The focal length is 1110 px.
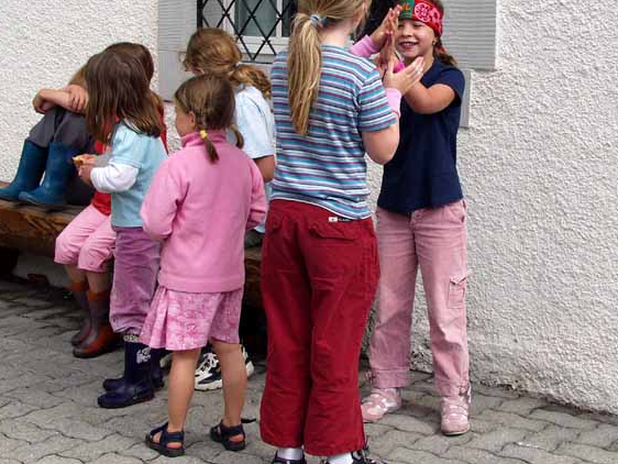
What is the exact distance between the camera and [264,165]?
453cm

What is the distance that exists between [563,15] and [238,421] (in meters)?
2.03

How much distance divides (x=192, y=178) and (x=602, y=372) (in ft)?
6.07

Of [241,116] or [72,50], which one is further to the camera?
[72,50]

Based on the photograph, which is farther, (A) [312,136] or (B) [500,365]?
(B) [500,365]

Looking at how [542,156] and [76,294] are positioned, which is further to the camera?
[76,294]

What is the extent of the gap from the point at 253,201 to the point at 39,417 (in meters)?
1.28

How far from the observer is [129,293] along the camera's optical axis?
183 inches

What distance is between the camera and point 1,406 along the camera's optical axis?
457 centimetres

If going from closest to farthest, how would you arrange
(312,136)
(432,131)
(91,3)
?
(312,136) < (432,131) < (91,3)

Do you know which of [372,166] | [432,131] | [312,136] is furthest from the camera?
[372,166]

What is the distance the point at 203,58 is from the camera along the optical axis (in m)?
4.45

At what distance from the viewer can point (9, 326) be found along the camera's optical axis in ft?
19.1

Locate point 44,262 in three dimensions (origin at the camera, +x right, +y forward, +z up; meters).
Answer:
(-1.62, 6.76, -0.19)

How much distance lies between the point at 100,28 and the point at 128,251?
79.5 inches

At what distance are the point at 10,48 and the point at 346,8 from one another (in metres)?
3.84

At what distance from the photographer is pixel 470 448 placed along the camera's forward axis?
4.08 meters

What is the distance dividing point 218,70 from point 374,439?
158 cm

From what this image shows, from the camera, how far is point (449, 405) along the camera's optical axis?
4.27 meters

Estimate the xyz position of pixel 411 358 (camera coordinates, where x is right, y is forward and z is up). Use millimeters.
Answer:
(467, 5038, -577)

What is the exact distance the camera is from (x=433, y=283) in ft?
13.9

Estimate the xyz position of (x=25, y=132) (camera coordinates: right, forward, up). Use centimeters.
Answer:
(-173, 672, 61)

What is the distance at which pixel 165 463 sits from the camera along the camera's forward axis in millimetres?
3939
